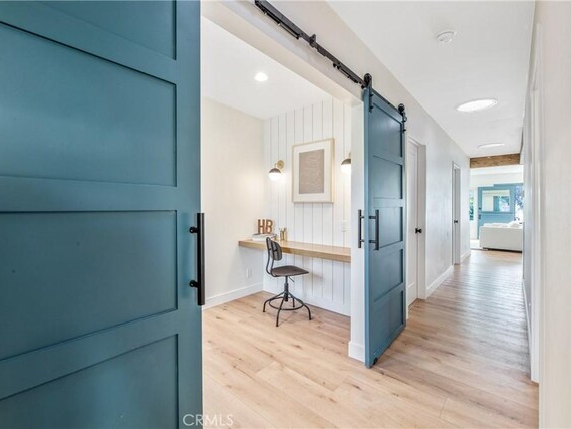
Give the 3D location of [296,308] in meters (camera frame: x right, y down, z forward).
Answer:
(0.13, 1.17, 3.38)

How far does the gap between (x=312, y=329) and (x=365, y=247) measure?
126cm

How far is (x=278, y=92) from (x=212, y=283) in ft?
8.23

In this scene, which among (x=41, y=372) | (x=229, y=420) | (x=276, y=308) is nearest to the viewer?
(x=41, y=372)

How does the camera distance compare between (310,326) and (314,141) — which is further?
(314,141)

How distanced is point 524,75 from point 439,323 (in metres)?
2.71

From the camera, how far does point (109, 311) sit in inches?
33.0

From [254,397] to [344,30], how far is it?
8.83ft

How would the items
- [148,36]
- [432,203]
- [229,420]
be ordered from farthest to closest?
[432,203] > [229,420] > [148,36]

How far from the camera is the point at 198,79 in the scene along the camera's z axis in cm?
108

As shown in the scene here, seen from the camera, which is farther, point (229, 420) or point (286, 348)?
point (286, 348)

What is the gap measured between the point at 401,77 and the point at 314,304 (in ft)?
9.29

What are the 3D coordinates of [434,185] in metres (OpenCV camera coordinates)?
(2.21, -0.43, 4.14)

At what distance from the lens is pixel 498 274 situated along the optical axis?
5237 mm

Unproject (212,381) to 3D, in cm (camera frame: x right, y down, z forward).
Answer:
(-55, 125, 202)

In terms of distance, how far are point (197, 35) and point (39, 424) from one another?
1.36 m

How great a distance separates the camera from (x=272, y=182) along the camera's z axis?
412 cm

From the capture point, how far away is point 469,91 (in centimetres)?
320

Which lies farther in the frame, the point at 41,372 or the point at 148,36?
the point at 148,36

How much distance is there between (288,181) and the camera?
3.93m

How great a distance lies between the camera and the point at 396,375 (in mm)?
2112

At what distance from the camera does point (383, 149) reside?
239 centimetres

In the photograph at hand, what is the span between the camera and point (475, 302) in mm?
3723
